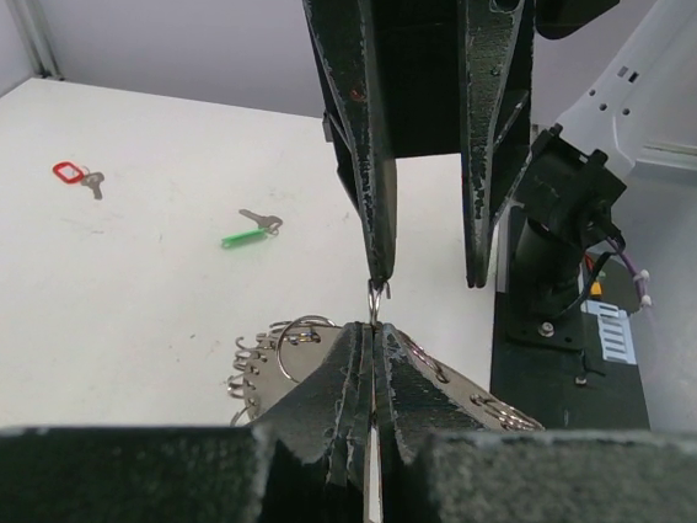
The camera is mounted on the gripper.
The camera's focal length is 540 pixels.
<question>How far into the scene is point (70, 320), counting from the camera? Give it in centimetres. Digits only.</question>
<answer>48.4</answer>
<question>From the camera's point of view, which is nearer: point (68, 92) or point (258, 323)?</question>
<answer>point (258, 323)</answer>
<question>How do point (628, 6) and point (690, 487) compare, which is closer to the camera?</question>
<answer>point (690, 487)</answer>
